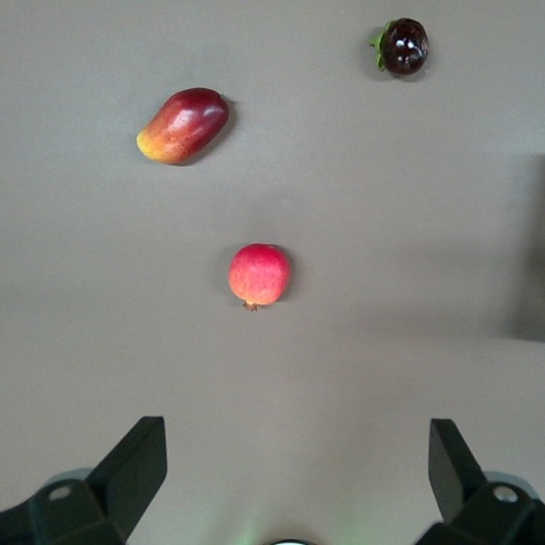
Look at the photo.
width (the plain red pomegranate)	0.079 m.
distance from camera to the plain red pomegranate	0.554 m.
